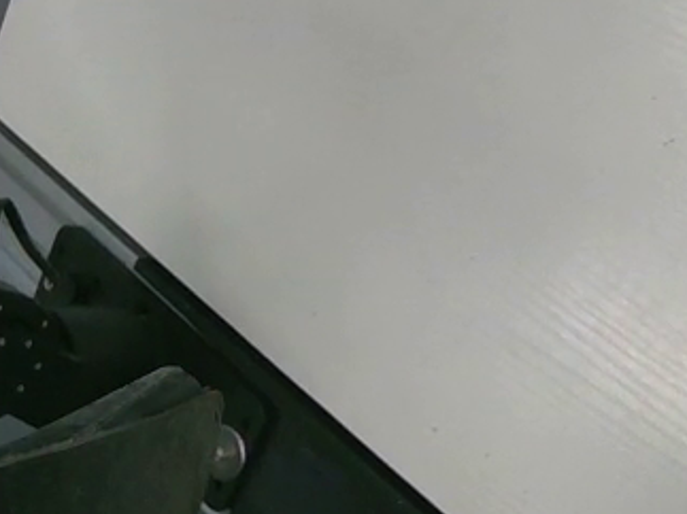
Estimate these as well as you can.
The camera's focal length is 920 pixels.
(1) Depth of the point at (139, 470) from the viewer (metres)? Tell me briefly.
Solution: Approximately 0.12 m.
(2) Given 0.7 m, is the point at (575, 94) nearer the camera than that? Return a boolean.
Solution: true
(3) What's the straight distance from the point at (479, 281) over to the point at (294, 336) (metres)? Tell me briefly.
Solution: I get 0.11 m.
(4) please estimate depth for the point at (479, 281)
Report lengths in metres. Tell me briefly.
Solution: That's 0.41 m.
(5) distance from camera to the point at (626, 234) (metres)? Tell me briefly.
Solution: It's 0.36 m away.
